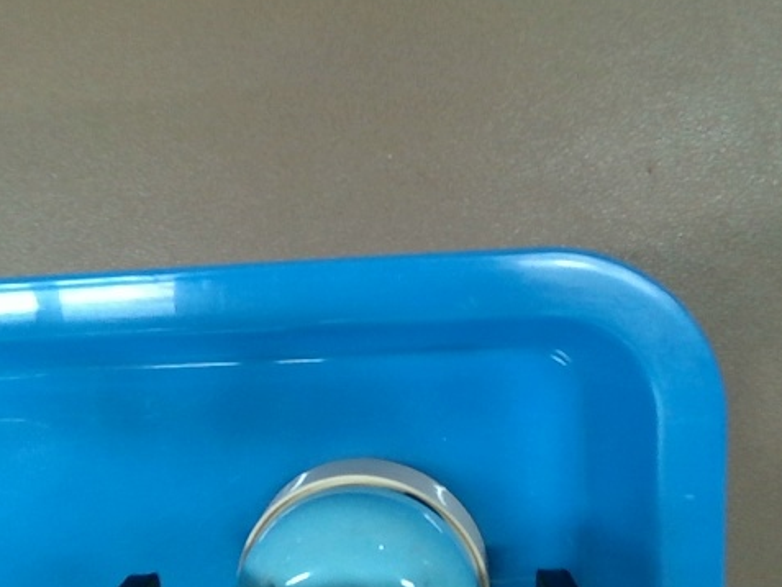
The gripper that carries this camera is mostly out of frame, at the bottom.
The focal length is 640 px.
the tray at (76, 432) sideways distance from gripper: 7.6 cm to the left
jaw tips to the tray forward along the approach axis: 1.6 cm
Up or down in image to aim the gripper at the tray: Up
